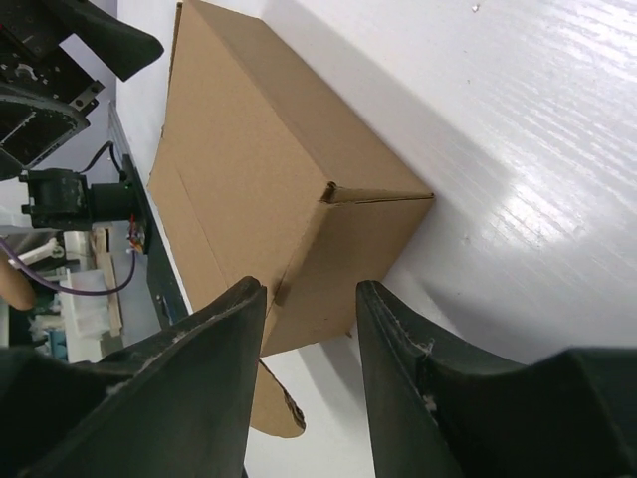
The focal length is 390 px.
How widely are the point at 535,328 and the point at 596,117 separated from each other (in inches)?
2.53

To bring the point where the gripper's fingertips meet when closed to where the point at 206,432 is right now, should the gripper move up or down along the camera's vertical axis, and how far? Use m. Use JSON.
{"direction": "down", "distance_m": 0.019}

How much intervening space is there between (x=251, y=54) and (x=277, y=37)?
5.3cm

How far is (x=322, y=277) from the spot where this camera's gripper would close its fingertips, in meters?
0.007

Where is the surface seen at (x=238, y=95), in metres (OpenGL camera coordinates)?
(-0.034, 0.062, -0.172)

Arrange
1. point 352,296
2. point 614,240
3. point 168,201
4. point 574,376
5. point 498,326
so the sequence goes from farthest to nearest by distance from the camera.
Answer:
point 168,201
point 352,296
point 498,326
point 614,240
point 574,376

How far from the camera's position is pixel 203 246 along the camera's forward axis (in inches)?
8.59

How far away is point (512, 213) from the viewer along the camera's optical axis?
4.94 inches

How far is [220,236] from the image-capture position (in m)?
0.20

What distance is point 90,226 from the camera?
1.973 feet

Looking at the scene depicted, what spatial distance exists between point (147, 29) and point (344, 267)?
1.584 feet

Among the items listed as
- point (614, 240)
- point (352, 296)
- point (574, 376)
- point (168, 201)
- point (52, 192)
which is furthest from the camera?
point (52, 192)

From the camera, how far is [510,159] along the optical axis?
12.5cm

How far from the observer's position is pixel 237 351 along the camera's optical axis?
10.0 cm

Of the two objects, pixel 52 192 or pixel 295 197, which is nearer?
pixel 295 197

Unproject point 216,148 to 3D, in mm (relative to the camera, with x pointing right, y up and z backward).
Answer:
(-50, 43, -195)

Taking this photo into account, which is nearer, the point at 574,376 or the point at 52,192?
the point at 574,376

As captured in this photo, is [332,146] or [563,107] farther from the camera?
[332,146]

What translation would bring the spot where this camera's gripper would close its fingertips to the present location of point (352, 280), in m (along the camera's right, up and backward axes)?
(0.018, 0.000, -0.017)

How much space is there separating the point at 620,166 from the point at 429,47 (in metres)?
0.08

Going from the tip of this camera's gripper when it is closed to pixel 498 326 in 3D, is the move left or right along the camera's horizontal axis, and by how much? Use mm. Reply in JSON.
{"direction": "right", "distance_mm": 65}

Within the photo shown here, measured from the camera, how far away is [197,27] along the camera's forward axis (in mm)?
206

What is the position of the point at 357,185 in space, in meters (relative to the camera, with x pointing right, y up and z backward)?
(0.014, 0.016, -0.128)

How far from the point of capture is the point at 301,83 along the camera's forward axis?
0.18 m

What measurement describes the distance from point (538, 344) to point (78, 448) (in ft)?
0.41

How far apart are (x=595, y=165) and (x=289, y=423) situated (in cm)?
15.1

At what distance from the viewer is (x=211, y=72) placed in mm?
194
